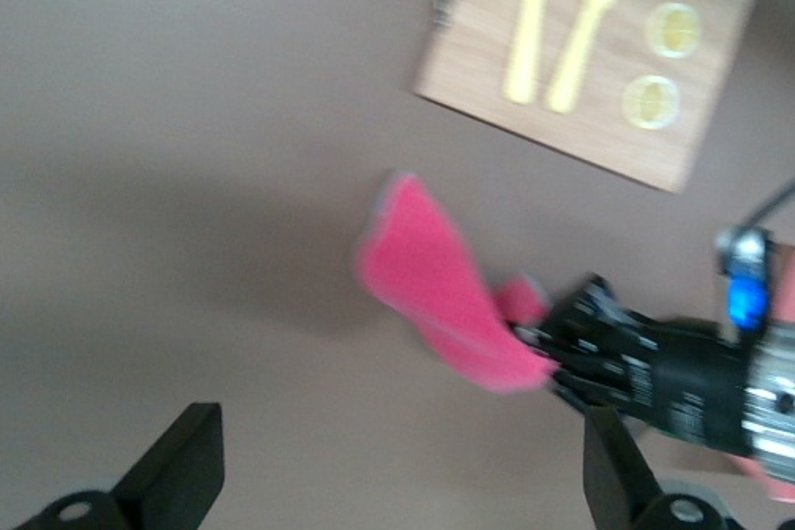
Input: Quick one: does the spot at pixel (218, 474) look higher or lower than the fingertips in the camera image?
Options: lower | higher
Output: lower
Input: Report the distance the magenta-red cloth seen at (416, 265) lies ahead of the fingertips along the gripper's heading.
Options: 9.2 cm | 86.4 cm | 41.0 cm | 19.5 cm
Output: 41.0 cm
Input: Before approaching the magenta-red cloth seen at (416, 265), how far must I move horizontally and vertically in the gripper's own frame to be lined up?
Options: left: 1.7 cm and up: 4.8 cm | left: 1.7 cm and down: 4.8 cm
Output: left: 1.7 cm and down: 4.8 cm
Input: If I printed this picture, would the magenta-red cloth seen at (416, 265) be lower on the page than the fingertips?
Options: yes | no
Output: no
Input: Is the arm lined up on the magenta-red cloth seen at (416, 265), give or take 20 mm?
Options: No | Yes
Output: No
